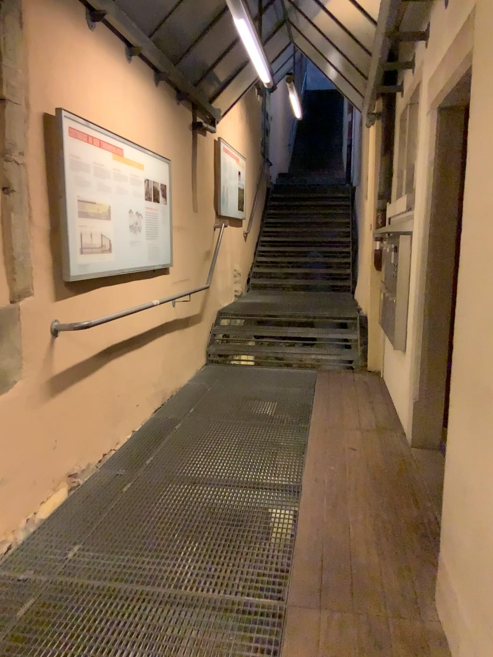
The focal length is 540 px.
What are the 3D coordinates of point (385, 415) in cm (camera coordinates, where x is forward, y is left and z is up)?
(421, -108, -73)

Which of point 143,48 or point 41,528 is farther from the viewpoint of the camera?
point 143,48

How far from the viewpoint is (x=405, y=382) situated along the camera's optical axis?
150 inches

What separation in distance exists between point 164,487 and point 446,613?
164cm

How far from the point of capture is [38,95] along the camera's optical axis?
8.80 ft

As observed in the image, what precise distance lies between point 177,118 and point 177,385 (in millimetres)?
2373

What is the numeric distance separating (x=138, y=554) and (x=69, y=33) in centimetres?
267

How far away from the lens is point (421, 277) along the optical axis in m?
3.63

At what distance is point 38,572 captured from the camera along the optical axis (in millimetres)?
2176

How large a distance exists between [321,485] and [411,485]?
0.49 meters

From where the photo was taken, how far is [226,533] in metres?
2.48

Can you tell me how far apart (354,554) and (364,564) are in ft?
0.26

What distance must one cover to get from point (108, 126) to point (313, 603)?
9.61ft

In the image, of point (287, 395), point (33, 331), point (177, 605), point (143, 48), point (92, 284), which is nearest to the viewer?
point (177, 605)

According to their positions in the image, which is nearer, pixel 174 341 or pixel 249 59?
pixel 249 59

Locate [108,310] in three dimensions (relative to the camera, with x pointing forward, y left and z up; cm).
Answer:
(347, 88, 7)

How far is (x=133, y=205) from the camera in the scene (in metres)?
3.79

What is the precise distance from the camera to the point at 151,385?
4277 mm

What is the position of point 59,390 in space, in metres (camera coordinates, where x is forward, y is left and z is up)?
(2.91, 1.00, -0.37)

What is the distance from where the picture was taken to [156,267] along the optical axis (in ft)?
13.9

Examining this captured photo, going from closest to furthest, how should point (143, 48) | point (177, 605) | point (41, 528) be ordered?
point (177, 605) < point (41, 528) < point (143, 48)

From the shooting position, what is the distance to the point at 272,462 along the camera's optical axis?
3.31m

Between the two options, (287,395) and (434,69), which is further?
(287,395)
